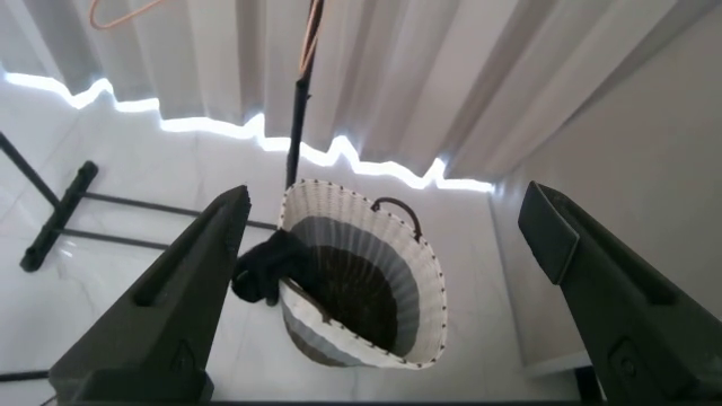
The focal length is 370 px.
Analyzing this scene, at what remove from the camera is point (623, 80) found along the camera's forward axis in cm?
113.0

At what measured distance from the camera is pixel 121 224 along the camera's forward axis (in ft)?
4.009

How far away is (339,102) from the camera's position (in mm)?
1312

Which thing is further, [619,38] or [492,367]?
[492,367]

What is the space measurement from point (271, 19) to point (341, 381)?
1113 millimetres

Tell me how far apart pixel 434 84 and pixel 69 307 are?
130.8 cm

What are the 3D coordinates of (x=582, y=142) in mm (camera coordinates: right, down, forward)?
(767, -202, 1236)

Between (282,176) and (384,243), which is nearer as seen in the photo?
(384,243)

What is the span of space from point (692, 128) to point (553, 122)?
0.417m

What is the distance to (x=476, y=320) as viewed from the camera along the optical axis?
1.345 m

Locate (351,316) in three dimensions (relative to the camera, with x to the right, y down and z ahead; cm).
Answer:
(-2.0, 34.0, 108.2)

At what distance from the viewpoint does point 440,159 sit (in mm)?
1544

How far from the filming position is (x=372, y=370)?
1175mm

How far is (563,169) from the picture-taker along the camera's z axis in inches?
50.94

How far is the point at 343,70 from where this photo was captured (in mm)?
1174

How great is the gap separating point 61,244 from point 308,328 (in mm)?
875

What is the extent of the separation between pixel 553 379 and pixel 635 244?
1.981ft

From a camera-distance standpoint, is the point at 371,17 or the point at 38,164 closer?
the point at 371,17

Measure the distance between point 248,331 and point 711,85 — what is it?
144.2 cm

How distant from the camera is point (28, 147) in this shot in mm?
1268

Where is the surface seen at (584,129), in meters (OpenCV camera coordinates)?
(0.774, -0.248, 1.234)
